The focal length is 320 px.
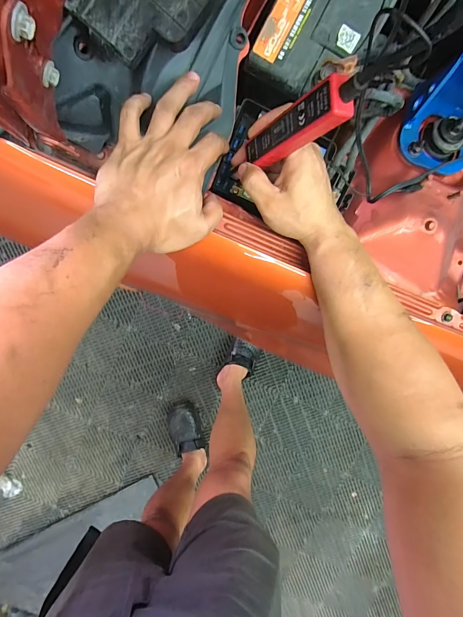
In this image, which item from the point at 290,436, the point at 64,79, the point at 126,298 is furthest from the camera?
the point at 290,436

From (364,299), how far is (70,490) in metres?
1.44

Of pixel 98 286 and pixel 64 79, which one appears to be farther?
pixel 64 79

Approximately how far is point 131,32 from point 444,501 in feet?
1.55

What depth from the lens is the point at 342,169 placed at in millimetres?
408

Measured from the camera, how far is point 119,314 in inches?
45.66

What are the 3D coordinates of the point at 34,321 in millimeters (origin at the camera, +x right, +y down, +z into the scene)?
(-114, 7, 187)

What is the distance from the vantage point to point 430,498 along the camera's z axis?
0.836 feet

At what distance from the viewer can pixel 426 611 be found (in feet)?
0.69

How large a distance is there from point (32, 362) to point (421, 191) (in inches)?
18.23

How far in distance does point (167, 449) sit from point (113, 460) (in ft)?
0.70

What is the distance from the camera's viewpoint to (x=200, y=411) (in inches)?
48.44

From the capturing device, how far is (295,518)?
1.34 meters

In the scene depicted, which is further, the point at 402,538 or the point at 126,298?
the point at 126,298

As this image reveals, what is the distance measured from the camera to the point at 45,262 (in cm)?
21.6

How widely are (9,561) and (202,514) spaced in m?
1.27

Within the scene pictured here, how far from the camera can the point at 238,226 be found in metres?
0.38

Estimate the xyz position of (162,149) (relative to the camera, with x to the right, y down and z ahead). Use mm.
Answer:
(-64, -147, 298)

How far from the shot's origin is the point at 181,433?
119.2cm

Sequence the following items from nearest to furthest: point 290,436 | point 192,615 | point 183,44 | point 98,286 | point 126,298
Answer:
point 98,286 < point 183,44 < point 192,615 < point 126,298 < point 290,436

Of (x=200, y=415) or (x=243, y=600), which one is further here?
(x=200, y=415)

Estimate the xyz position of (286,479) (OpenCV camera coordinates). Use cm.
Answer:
(22.2, 69.3, 130.3)

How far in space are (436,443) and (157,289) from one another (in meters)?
0.60
